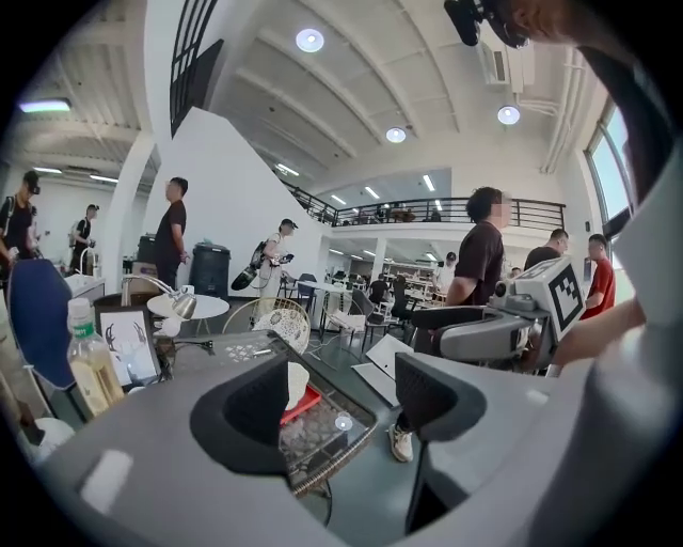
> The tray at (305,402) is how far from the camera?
0.346 meters.
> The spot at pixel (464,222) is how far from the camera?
3.395 meters.
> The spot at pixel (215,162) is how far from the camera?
2.159 meters.
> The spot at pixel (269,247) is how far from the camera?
2.001 meters.
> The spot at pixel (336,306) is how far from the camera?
2.429 meters.
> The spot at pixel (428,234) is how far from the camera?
4.006 meters.
